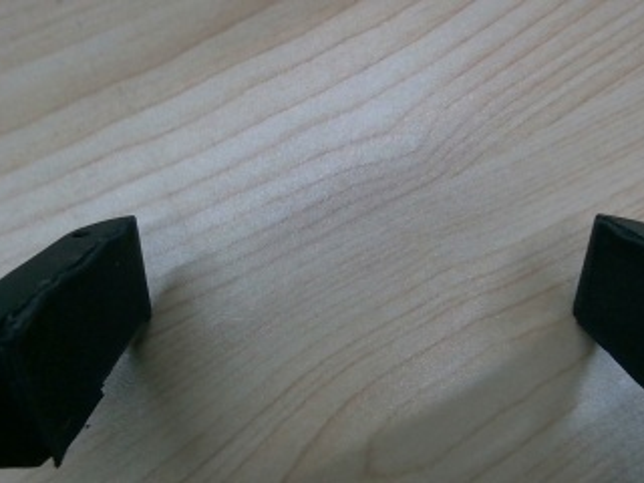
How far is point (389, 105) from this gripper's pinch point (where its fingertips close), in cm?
3.8

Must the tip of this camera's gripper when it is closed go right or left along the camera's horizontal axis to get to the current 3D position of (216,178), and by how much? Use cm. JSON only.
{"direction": "left", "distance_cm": 3.8}

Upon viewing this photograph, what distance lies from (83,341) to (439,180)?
0.082 m

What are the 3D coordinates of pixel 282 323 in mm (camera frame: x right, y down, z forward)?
(-8, 18, 96)

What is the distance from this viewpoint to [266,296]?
97 mm

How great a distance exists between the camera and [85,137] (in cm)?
11.1

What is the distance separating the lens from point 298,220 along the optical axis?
103 mm

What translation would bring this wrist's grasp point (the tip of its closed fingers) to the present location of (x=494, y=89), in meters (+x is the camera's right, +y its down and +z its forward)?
(0.034, -0.042, 0.003)

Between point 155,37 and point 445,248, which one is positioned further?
point 155,37

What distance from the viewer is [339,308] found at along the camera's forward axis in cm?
9.6

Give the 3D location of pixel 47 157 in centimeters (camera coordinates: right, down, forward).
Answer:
(-6.8, -2.1, 10.9)

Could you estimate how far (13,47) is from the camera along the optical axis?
121mm

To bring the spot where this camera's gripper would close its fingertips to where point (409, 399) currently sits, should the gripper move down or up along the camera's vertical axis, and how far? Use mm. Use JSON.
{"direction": "down", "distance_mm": 31}

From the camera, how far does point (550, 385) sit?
0.090 m

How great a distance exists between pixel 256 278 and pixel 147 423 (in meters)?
0.037

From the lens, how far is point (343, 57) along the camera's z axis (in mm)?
118

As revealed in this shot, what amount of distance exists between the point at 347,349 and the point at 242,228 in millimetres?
37

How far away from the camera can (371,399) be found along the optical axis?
3.55 inches

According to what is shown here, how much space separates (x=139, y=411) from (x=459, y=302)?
0.235ft

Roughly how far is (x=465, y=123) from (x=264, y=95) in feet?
0.172

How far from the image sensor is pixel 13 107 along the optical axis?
0.114 m

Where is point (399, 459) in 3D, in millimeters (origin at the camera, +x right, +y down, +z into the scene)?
(15, 44, 86)

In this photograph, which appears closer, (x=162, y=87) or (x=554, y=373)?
(x=554, y=373)

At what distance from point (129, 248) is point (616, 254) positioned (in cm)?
8.5
